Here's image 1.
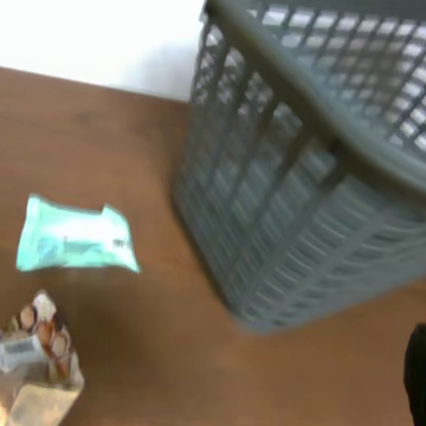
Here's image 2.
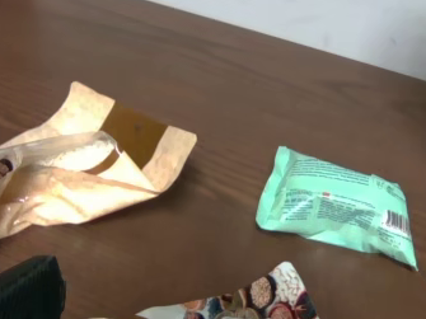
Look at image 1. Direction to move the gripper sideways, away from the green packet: right.
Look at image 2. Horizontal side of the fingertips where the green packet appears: right
